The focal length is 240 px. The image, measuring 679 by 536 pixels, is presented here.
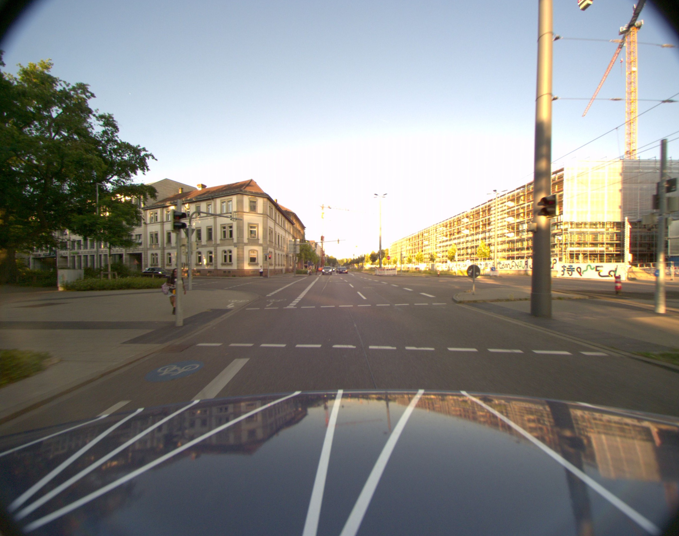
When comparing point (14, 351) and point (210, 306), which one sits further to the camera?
point (210, 306)

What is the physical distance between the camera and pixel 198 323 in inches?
289

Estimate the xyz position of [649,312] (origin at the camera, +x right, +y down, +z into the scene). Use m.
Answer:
(9.18, 1.32, 7.04)

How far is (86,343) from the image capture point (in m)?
5.33

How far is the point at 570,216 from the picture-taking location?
44890 millimetres

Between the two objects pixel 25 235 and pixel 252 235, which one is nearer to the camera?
pixel 25 235

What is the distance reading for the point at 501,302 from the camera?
9039mm

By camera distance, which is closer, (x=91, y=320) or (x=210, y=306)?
(x=91, y=320)

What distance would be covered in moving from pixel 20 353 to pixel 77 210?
86.6 ft

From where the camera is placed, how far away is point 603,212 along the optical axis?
1764 inches

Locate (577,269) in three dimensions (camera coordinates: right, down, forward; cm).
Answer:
(3311, 24, 3319)

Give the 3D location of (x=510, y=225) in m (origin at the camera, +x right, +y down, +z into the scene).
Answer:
(43.80, -10.97, 61.39)

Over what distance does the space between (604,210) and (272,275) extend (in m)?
61.9

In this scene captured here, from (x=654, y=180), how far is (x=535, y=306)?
6856 cm

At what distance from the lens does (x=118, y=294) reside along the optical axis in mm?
13429

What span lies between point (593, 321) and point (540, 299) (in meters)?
1.56

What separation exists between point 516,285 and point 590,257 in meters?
59.1

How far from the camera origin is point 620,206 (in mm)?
44944

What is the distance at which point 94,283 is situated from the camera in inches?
593

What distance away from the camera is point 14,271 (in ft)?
68.1

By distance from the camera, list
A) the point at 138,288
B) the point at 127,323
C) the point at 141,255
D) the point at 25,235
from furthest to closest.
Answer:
the point at 141,255
the point at 25,235
the point at 138,288
the point at 127,323

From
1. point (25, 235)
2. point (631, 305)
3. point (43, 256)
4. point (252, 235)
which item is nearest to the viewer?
point (631, 305)

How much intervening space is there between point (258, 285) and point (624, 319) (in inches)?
788
